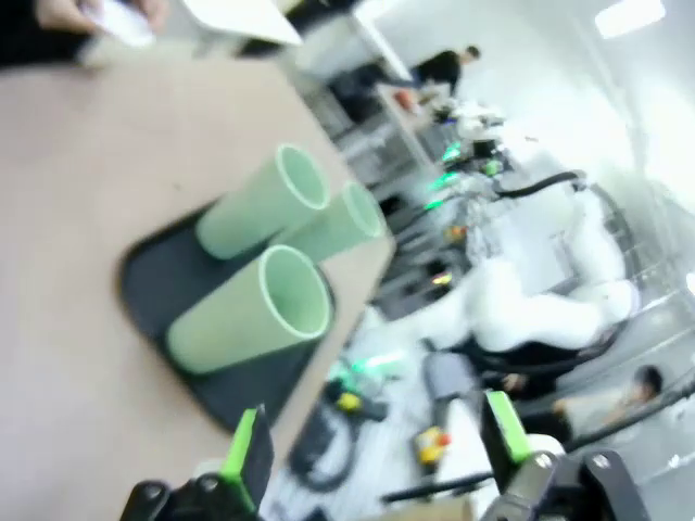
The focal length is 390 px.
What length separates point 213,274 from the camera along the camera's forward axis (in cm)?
47.8

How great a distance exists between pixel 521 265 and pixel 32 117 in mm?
2357

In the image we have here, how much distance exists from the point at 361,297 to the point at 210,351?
17.65 inches

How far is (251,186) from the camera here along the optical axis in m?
0.43

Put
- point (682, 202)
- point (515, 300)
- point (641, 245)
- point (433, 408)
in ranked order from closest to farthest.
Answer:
1. point (515, 300)
2. point (433, 408)
3. point (682, 202)
4. point (641, 245)

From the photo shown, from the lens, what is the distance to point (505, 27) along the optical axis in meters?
4.03

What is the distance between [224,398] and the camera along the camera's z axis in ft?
1.34

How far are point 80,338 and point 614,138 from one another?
483.1 centimetres

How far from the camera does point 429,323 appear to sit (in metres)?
0.90

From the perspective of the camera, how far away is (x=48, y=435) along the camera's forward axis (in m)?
0.23

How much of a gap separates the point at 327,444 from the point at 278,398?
1.048 feet

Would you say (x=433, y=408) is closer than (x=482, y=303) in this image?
No

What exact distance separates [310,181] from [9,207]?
0.35 m

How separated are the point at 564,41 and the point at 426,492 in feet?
15.23

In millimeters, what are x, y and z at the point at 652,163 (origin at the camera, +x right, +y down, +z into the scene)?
(2934, -1000, 2904)

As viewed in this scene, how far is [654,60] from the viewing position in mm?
1996

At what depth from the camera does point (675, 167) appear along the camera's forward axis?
246.3 cm

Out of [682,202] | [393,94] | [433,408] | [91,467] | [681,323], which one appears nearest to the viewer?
[91,467]

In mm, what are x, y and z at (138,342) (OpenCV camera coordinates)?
(-207, 75, 352)

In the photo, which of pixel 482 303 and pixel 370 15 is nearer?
pixel 482 303

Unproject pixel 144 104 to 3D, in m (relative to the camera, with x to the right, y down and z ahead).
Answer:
(-0.288, -0.232, 0.481)

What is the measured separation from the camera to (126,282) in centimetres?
36.1

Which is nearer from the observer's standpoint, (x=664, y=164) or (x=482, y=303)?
(x=482, y=303)
